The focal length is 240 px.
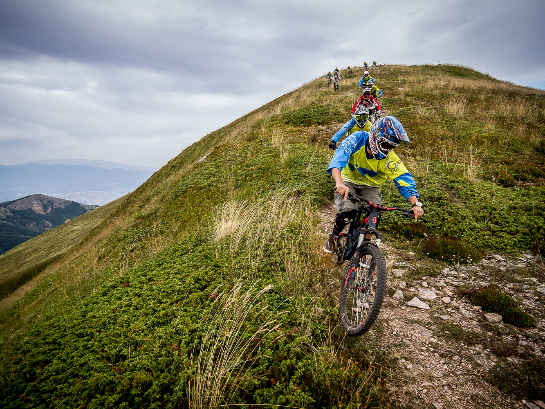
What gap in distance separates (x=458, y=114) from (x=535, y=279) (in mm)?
11870

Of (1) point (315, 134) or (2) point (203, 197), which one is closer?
(2) point (203, 197)

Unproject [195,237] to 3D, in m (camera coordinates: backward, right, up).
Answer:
(-6.41, -2.09, -0.88)

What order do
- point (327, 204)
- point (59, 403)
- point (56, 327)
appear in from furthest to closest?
1. point (327, 204)
2. point (56, 327)
3. point (59, 403)

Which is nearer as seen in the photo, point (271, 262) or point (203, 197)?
point (271, 262)

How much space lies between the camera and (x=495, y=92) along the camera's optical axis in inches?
753

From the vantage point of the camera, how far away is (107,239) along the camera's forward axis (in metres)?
11.3

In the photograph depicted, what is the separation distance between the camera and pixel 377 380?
2810 millimetres

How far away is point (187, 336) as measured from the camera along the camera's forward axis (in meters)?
3.36

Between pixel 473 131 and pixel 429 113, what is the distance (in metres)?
3.26

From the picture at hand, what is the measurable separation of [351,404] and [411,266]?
3540 millimetres

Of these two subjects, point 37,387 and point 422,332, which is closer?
point 37,387

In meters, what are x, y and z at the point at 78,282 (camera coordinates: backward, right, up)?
(-6.81, -5.66, -2.26)

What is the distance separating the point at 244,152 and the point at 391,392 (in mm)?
10361

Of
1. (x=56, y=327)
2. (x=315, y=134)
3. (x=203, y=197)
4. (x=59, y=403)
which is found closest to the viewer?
(x=59, y=403)

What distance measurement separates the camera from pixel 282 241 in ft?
18.4

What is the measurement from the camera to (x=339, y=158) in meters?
3.95

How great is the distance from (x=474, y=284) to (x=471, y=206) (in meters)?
2.82

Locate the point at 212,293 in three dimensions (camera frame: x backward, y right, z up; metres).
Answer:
(-4.08, -1.03, -1.53)

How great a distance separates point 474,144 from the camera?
10.1 m

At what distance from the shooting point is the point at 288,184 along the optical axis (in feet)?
26.9

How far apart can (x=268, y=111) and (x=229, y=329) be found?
19.6 m

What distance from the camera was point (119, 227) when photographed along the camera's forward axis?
12420 mm
